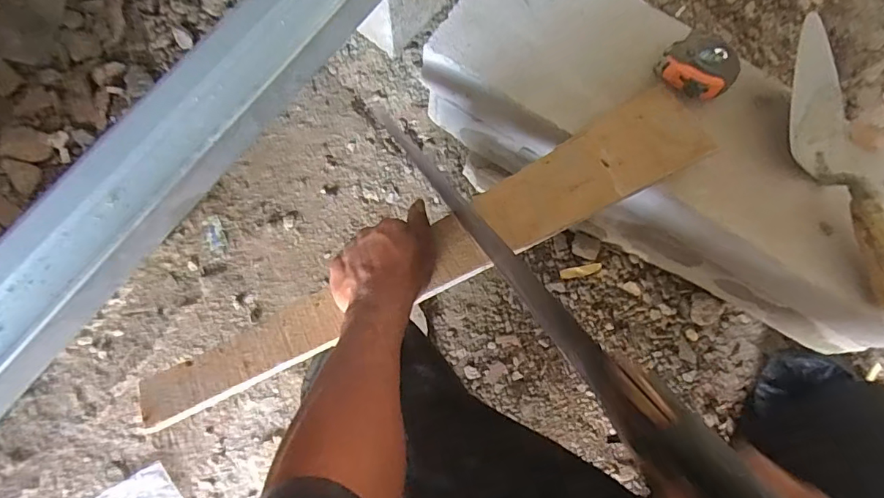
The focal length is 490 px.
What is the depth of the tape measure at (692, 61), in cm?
52.0
